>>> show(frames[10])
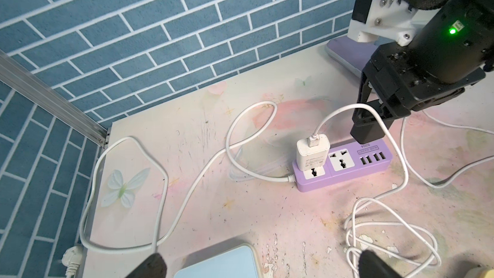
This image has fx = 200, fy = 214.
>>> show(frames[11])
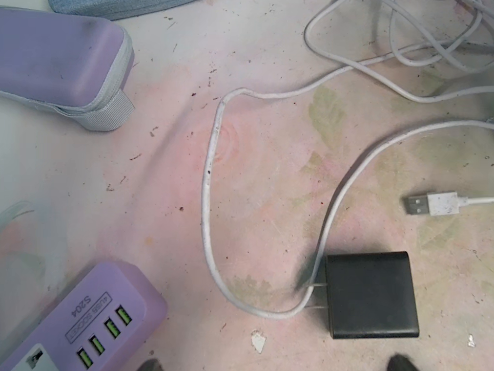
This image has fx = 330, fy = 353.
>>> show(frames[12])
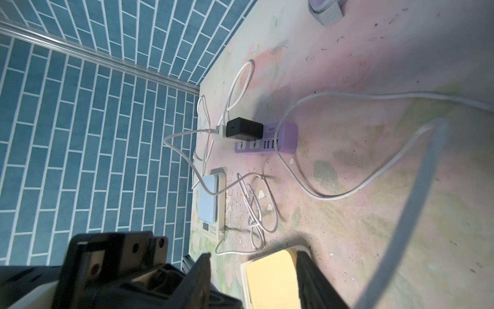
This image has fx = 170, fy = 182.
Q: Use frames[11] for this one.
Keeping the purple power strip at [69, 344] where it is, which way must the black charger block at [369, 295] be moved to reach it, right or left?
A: Left.
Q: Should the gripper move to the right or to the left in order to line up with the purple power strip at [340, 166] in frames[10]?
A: Right.
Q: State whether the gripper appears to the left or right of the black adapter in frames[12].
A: Right.
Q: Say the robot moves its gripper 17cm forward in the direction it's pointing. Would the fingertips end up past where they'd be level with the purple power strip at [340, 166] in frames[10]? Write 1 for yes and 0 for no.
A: 0
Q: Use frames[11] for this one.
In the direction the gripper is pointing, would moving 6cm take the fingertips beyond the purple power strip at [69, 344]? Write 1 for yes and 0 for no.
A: 0
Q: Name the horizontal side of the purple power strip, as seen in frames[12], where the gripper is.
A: Left.
